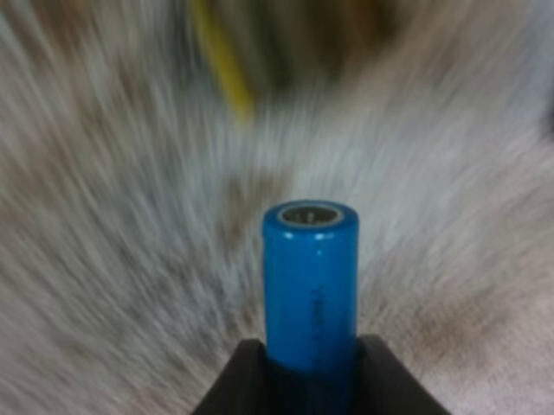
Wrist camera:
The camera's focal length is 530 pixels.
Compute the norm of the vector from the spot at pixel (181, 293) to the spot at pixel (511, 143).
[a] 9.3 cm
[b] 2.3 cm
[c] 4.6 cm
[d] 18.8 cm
[a] 9.3 cm
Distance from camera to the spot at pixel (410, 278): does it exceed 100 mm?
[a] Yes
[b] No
[a] Yes
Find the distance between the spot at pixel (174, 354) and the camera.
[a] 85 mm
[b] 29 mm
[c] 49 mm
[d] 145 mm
[d] 145 mm
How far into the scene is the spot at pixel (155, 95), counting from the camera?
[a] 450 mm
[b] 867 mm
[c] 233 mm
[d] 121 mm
[d] 121 mm
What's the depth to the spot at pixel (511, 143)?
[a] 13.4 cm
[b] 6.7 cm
[a] 13.4 cm
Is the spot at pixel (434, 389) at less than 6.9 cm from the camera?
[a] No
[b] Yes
[a] No
